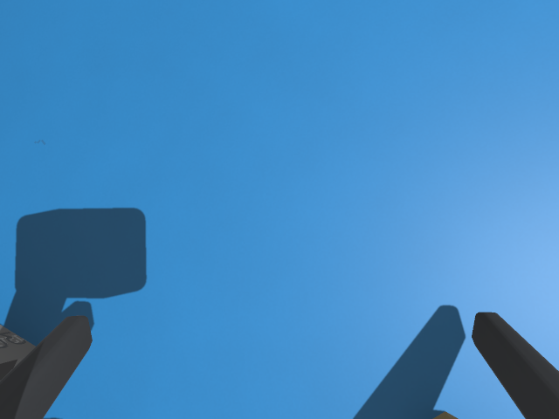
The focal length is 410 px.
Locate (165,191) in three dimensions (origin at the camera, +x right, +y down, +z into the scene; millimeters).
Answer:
(-37, -6, 133)

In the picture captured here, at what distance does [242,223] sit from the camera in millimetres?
127

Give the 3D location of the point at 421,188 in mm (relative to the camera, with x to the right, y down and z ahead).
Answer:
(42, -6, 120)

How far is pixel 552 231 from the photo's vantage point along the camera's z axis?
112 millimetres

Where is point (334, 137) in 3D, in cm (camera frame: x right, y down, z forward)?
(1.7, -2.3, 12.7)

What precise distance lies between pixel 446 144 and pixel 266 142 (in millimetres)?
55

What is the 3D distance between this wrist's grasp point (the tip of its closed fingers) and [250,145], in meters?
0.06

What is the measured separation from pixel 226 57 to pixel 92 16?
0.181ft

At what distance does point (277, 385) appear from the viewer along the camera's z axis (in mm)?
118

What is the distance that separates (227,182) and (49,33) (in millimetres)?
91

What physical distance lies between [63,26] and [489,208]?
0.520ft

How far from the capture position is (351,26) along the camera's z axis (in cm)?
13.1

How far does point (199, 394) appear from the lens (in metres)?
0.12

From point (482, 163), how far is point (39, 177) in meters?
0.14

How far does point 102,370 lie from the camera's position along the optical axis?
0.419ft

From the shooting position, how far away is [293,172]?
127 mm

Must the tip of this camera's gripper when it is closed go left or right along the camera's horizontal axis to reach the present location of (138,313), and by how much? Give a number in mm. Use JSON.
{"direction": "left", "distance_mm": 45}

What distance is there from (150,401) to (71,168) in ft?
0.27

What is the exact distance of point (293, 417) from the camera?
11.6 cm

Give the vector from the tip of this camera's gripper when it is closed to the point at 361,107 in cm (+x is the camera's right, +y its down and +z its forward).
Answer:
(2.5, -6.2, 2.3)

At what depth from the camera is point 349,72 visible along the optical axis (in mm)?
129
